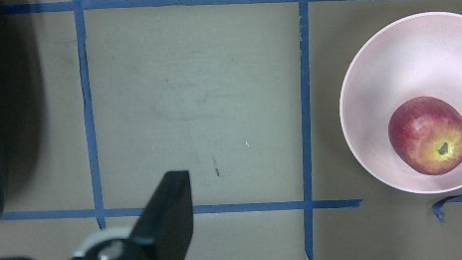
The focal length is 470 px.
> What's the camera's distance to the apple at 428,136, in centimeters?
45.0 cm
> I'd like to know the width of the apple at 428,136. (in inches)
3.2 in
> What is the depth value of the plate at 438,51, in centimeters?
50.4 cm
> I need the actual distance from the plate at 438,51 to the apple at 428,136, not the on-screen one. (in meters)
0.104 m
